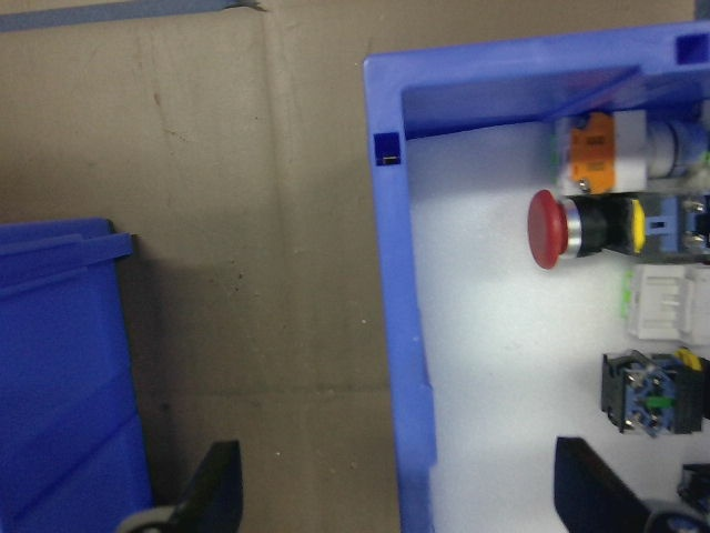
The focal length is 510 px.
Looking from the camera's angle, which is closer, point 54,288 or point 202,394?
point 54,288

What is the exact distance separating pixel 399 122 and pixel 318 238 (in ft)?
0.488

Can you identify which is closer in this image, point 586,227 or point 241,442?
point 586,227

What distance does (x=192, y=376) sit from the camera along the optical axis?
32.6 centimetres

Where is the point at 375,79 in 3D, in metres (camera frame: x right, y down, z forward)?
(0.005, -0.059, 0.164)

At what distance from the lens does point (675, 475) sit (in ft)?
0.936

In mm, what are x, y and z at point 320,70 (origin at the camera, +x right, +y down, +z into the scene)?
(-23, -111, 292)

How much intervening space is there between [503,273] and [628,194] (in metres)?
0.072

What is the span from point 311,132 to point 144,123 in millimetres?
100

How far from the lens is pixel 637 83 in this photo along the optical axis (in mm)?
176

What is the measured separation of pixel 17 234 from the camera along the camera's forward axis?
232 mm

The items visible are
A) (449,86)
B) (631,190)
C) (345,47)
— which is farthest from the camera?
(345,47)

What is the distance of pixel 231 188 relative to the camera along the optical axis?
1.006 feet

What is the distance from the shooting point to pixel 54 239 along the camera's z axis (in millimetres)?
250

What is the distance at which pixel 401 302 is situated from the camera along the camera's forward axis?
17.2 cm

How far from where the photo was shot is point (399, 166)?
16.5 centimetres

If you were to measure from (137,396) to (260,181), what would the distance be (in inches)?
6.32

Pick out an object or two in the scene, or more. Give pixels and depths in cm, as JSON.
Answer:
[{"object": "orange-topped switch", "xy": [595, 150], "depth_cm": 23.6}, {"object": "red mushroom button", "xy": [577, 229], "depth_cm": 23.9}]
